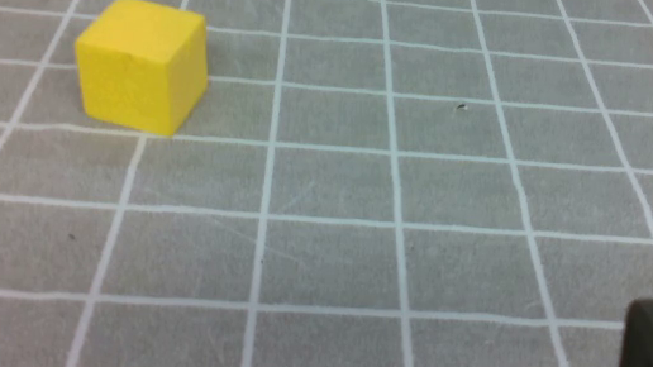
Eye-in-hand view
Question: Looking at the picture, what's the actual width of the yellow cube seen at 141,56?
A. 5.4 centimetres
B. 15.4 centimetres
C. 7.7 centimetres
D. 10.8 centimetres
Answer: A

